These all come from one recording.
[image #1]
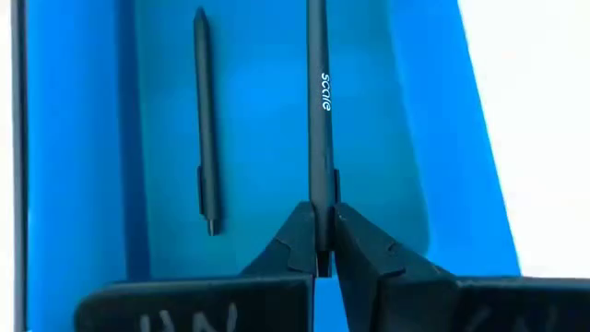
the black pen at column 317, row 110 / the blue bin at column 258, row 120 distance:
8.0 cm
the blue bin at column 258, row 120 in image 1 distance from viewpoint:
18.3 cm
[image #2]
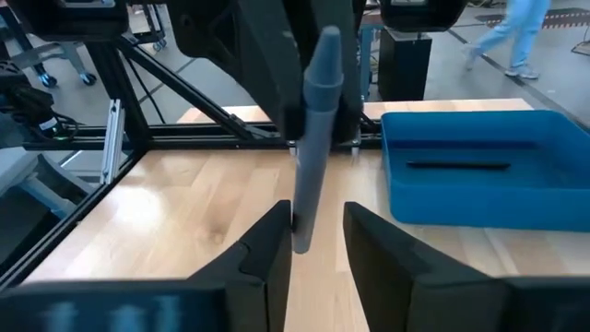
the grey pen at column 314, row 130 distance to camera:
7.3 cm
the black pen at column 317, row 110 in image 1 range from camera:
11.0 cm
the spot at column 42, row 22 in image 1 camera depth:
13.7 cm
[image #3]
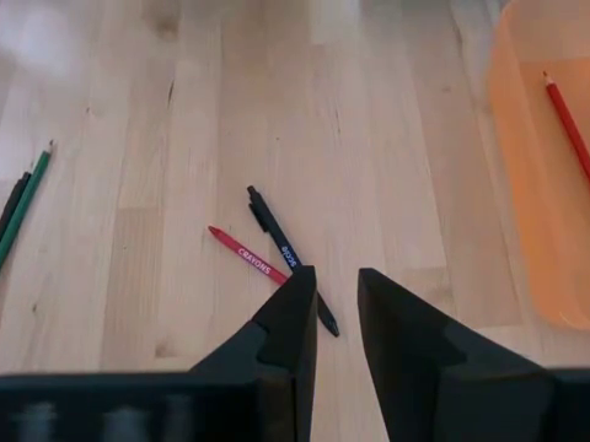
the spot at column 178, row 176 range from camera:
37.0 cm
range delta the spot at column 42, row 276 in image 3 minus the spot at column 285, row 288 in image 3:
26.4 cm
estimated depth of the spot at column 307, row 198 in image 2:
9.1 cm
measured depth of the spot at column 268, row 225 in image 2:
8.4 cm
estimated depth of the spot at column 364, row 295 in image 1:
7.1 cm
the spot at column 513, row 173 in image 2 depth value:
43.0 cm
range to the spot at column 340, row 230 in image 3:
33.3 cm
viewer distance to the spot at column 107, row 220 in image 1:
15.3 cm
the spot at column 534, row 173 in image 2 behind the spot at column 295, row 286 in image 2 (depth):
10.4 cm
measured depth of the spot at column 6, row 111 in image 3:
42.5 cm
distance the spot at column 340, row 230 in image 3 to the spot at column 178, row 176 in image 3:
15.8 cm
